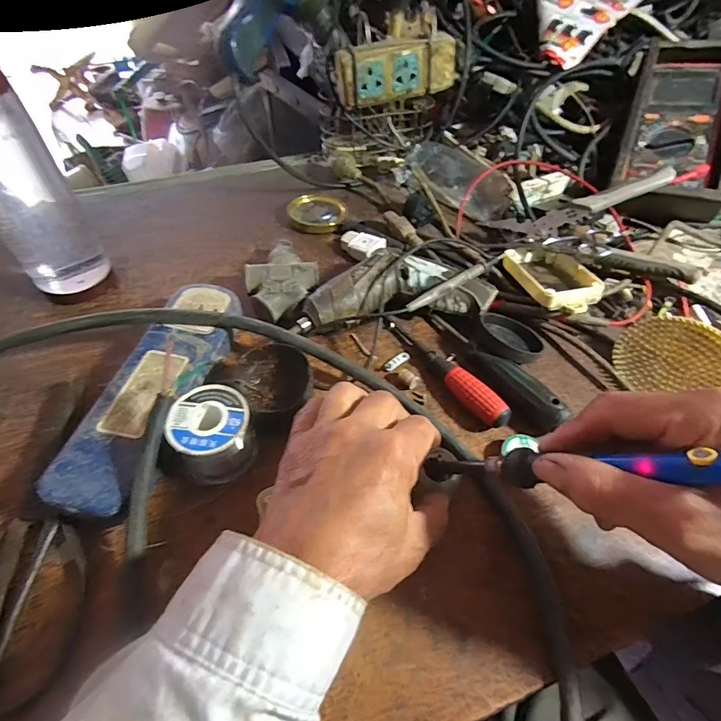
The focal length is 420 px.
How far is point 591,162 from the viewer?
501mm

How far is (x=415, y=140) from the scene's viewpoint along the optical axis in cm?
58.4

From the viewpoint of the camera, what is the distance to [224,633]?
0.562 ft

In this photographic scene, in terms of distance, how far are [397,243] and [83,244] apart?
297mm

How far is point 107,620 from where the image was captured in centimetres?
25.2

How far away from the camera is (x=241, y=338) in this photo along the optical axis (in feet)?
1.258

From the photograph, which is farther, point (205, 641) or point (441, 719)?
point (441, 719)

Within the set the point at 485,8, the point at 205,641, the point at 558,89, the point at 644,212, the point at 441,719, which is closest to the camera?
the point at 205,641

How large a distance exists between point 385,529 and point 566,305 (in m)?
0.275

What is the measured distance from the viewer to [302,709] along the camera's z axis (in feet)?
0.560

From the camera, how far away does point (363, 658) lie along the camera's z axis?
24.1cm

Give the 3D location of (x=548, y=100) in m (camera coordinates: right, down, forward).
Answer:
(0.230, -0.318, 0.515)

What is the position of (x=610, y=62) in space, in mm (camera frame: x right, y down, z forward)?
(317, -377, 533)

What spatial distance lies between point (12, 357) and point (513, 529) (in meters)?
0.408

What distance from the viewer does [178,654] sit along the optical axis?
0.171 meters

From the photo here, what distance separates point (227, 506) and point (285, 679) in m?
0.144

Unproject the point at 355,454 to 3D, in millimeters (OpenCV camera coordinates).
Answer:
(-2, 50, 221)

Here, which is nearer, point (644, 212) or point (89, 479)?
point (89, 479)

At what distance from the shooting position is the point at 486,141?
0.556 metres

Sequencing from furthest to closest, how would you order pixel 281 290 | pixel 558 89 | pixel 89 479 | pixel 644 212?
pixel 558 89 > pixel 644 212 > pixel 281 290 > pixel 89 479

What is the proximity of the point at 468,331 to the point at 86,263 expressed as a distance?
353 mm

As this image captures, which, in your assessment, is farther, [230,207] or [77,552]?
[230,207]

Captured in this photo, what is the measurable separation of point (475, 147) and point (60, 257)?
0.480 metres
